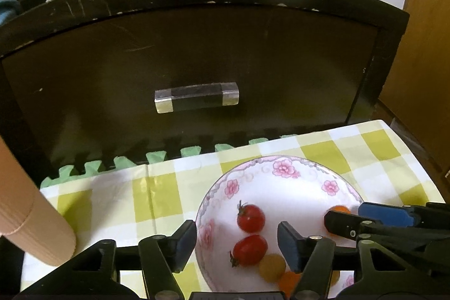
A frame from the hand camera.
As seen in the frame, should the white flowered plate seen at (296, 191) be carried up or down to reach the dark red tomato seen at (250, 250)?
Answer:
down
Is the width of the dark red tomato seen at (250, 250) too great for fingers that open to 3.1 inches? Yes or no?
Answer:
no
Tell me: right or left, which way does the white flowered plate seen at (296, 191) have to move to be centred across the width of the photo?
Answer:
left
